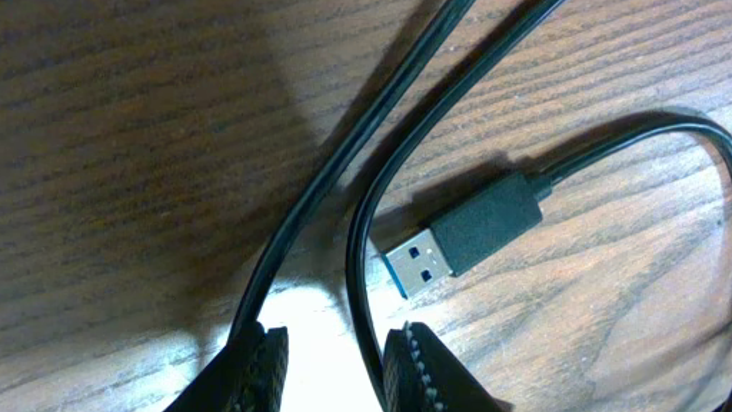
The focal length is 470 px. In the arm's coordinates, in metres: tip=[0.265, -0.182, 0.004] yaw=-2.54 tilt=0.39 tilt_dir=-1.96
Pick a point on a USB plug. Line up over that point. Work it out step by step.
USB plug: pixel (469, 235)
Spot straight below the gripper: (310, 311)
Gap right in the picture ≈ 0.037 m
Gap up in the picture ≈ 0.018 m
Picture right, in the arm's axes = (cos(yaw), sin(yaw)) = (cos(-2.54), sin(-2.54)) = (-0.824, -0.566)
Picture up, in the arm's axes = (-sin(yaw), cos(yaw)) = (0.566, -0.824)
Move = gap right × picture right + gap up × picture up = 0.037 × (-0.824, -0.566) + 0.018 × (0.566, -0.824) = (-0.020, -0.036) m
Target = tip + move = (0.265, -0.182) + (-0.020, -0.036) = (0.245, -0.218) m
Distance to move = √((-0.020)² + (-0.036)²) = 0.041 m
Lined up before moving (within 0.02 m)? 0.041 ≥ 0.02, so no
